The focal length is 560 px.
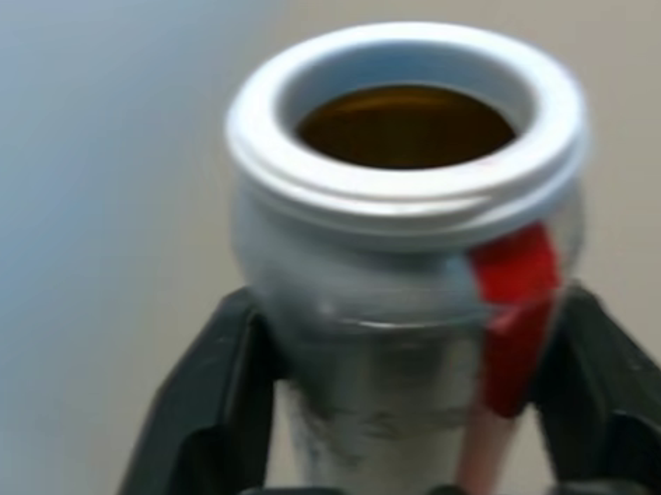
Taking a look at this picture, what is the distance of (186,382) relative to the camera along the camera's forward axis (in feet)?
0.284

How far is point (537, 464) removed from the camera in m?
0.220

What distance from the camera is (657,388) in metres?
0.078

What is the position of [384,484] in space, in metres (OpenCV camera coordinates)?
(0.010, 0.045, 0.104)

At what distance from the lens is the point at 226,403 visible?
3.25 inches

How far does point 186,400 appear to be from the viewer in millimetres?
83

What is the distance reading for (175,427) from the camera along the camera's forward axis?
0.258 ft

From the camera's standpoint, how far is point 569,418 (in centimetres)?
8.7

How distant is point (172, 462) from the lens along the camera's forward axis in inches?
2.91

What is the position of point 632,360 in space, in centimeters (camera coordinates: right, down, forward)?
(4.7, 1.8, 8.4)

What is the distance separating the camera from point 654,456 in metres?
0.072
